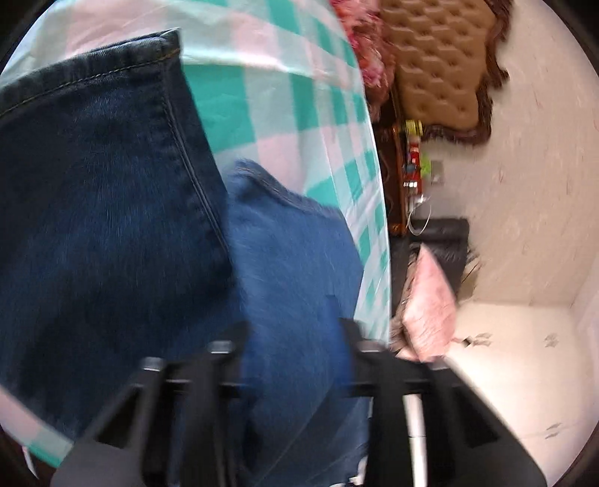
How far away from the viewer does point <275, 160> sit? Give it in meters. Digits only.
0.160

Pick the farther one: point <459, 314> or point <212, 314>.
point <459, 314>

Estimate, in the real 3D scene, the distance from point <275, 160> to point <172, 327>. Give it in meters. Digits only.
0.129

Along the viewing direction, how far away is point <379, 197>? Give it in meters. Digits only.
0.451

